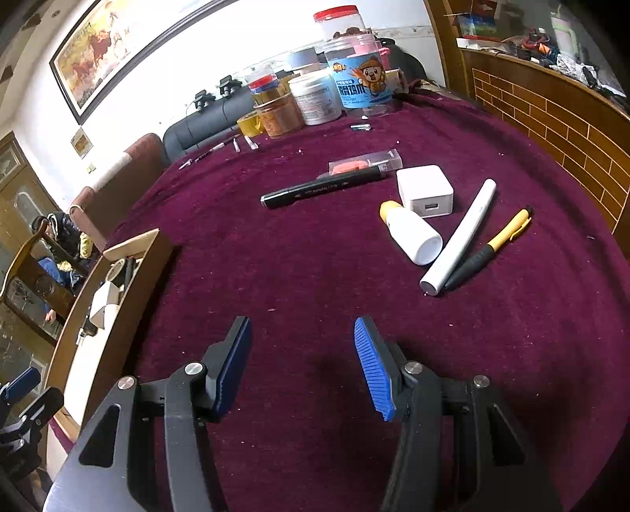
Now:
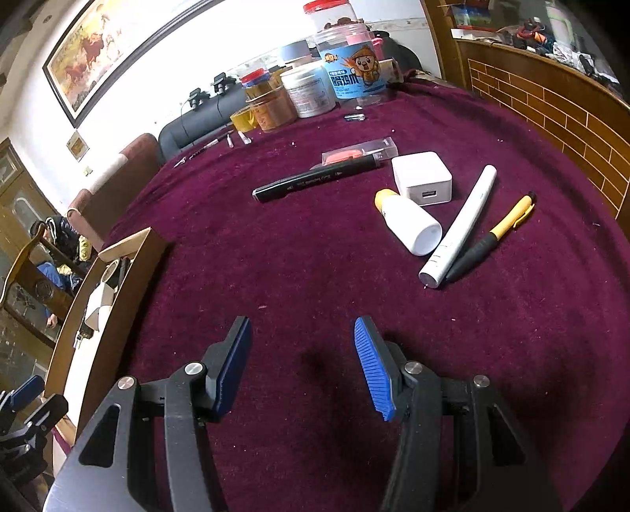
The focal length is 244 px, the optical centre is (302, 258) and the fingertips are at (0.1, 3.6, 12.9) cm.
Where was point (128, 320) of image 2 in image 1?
[135, 320]
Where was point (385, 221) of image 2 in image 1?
[389, 231]
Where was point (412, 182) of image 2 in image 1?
[416, 196]
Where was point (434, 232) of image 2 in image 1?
[435, 244]
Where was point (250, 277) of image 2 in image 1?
[259, 282]
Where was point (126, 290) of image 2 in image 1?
[133, 290]
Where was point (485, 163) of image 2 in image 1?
[486, 177]
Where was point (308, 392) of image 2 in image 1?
[314, 393]
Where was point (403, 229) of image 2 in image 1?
[405, 239]
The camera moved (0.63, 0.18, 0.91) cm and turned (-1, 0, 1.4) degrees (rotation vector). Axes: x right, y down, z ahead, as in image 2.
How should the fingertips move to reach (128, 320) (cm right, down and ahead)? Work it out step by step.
Same point in image 1: (135, 320)
Lens distortion: too large to triangulate
Depth ~ 21.7 cm
Right of the camera ~ -19.8 cm
Down from the camera ~ 7.0 cm
Offset = (right, down, depth) - fingertips = (-19.8, 7.0, 21.7) - (0.1, 3.6, 12.9) = (-19.9, 3.4, 8.8) cm
Would closing now pinch that exact spot? no
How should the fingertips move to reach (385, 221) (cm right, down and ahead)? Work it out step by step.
Same point in image 1: (389, 231)
Lens distortion: small
Corrected for the turn = (389, 231) rotated by (1, 0, -1.4) degrees = (388, 225)
Parallax in y = 225 - 221 = 4 px, too small to triangulate
Depth ~ 16.8 cm
Right of the camera ~ 6.0 cm
Down from the camera ~ -2.7 cm
Offset = (right, down, depth) - fingertips = (6.0, -2.7, 16.8) - (0.1, 3.6, 12.9) = (5.9, -6.3, 3.9) cm
Would closing now pinch that exact spot? no
